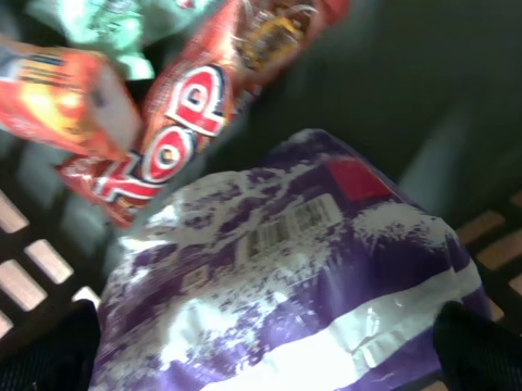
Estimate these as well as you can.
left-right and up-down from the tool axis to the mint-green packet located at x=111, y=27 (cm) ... left: 6.5, up: 7.1
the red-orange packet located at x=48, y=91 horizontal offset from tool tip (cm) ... left: 8.7
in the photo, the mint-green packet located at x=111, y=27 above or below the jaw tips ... above
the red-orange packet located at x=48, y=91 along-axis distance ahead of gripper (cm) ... 7.5
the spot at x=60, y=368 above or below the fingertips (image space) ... below
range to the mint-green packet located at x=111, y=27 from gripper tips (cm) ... 13.6
